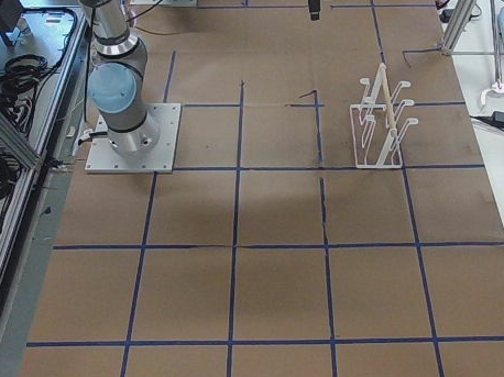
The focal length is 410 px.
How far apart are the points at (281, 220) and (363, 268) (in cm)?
24.9
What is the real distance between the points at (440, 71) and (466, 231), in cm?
57.8
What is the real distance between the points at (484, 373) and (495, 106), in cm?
88.8
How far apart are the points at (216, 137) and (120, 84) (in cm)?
31.7
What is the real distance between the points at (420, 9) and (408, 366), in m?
1.26
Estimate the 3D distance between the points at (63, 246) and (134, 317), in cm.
28.3
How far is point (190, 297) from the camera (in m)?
1.00
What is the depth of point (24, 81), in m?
2.23
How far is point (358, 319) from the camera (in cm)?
96.9
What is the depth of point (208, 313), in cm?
97.8
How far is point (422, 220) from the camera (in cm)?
109.1
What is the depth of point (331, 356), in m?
0.93
